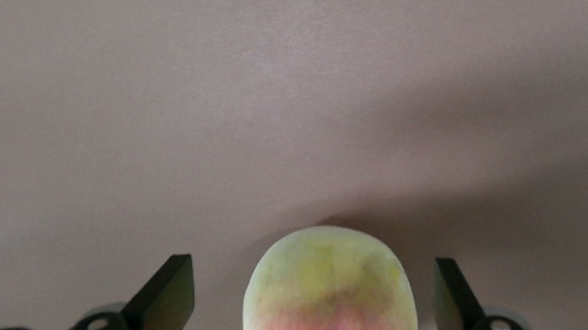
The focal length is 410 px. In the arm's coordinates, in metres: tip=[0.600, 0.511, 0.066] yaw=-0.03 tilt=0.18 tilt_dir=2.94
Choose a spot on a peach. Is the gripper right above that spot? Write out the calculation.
Peach: at (330, 301)
Spot straight below the gripper: (330, 240)
Offset right in the picture ≈ 0.004 m
Offset up in the picture ≈ -0.020 m
Picture right, in the arm's axes = (cos(yaw), sin(yaw)) = (cos(-0.03), sin(-0.03)) = (1.000, -0.030)
Picture up, in the arm's axes = (-sin(yaw), cos(yaw)) = (0.030, 1.000)
Move = offset right · picture right + offset up · picture up = 0.004 · (1.000, -0.030) + (-0.020) · (0.030, 1.000) = (0.003, -0.020) m
Target = tip + move = (0.600, 0.511) + (0.003, -0.020) = (0.603, 0.491) m
Distance to move = √(0.003² + (-0.020)²) = 0.02022 m
Lined up (within 0.02 m)? 0.02022 ≥ 0.02, so no
